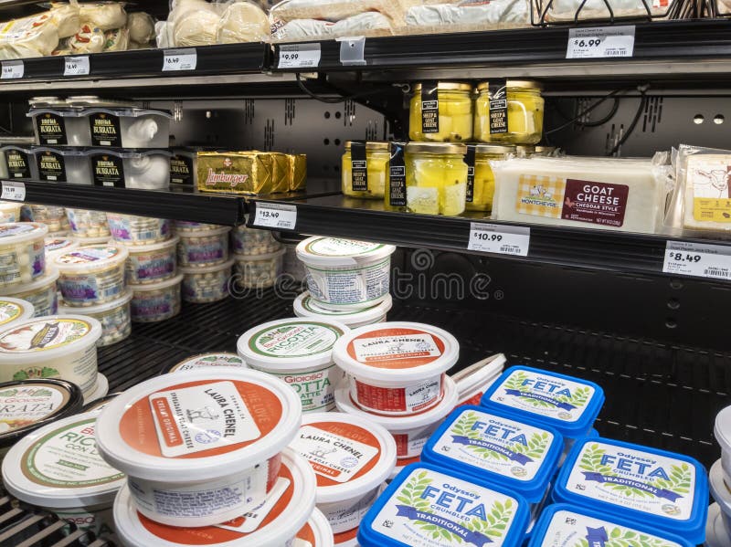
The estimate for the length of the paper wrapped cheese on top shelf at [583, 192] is six inches.
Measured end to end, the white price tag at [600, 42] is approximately two inches.
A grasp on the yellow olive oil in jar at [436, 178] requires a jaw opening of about three inches.
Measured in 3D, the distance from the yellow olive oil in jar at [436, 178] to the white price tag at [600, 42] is eight inches.
